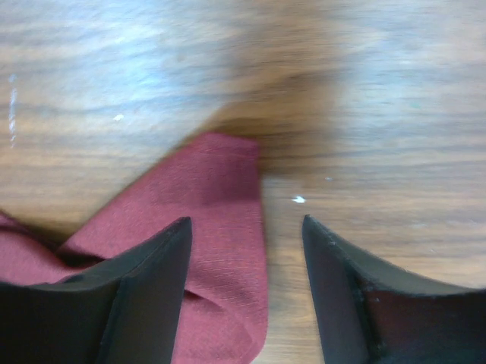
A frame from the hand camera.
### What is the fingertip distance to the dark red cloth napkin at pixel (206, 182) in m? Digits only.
0.035

